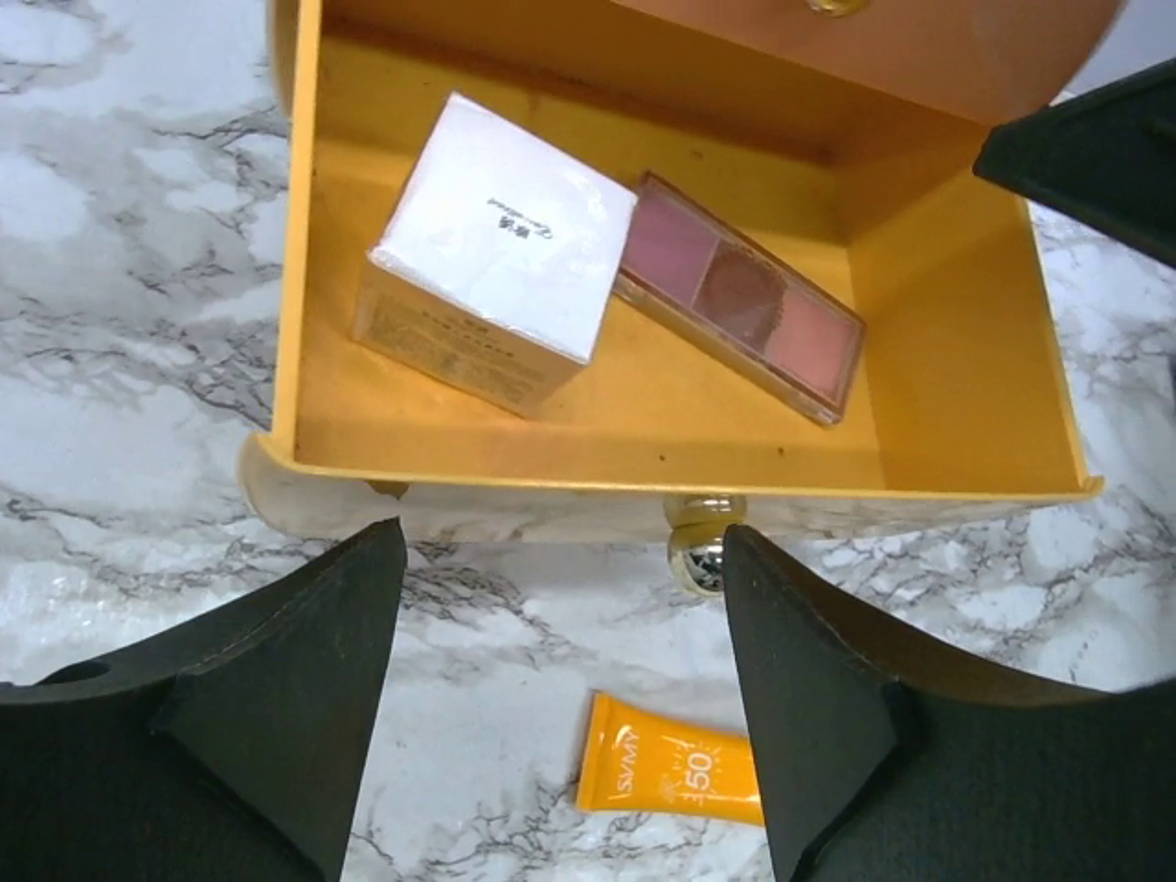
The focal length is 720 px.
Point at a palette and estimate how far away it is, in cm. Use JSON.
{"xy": [695, 274], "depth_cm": 24.9}
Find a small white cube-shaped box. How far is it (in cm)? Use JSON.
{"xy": [497, 258], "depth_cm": 17.5}
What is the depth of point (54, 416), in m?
0.255
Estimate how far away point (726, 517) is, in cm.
18.5
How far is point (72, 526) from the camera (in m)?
0.249
